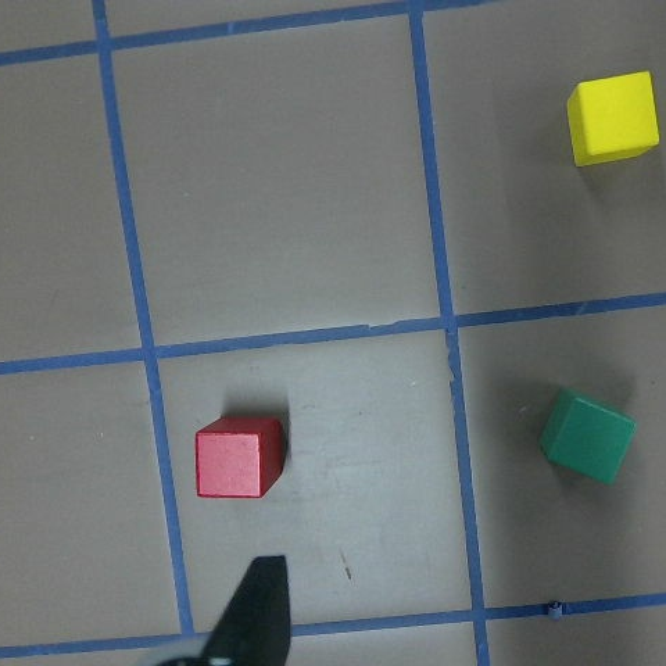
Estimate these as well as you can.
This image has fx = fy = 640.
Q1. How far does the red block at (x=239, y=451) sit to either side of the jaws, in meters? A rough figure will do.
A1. Best guess: 0.15 m left.

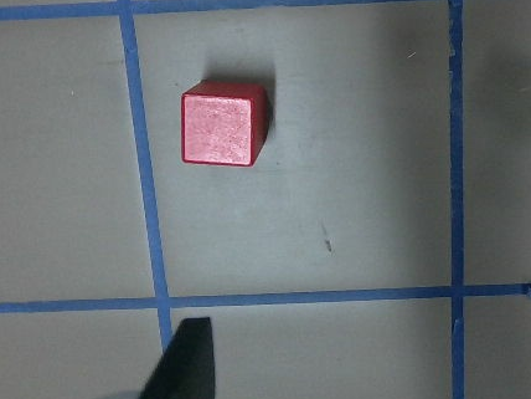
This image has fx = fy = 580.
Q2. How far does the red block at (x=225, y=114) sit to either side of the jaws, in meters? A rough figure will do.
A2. Best guess: 0.09 m left.

